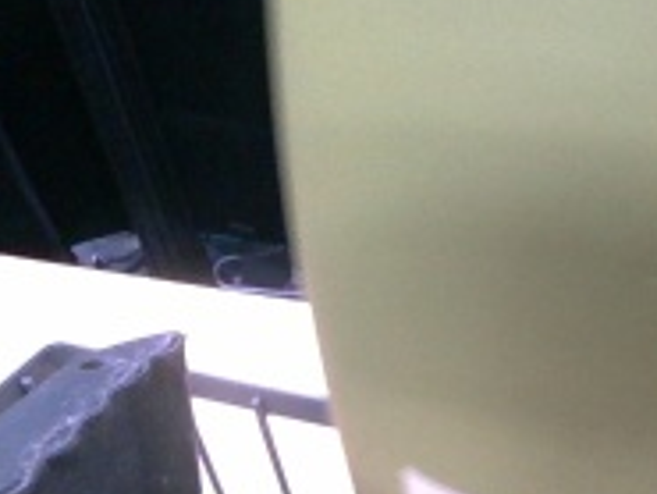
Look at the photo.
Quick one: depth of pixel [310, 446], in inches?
Close to 13.0 in.
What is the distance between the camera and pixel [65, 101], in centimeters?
About 140.7 cm.
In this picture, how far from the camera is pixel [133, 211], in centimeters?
It's roughly 150.0 cm from the lens.
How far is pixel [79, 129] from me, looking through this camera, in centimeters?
About 144.0 cm.
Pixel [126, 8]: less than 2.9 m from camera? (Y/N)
Y
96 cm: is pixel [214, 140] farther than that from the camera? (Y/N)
Y
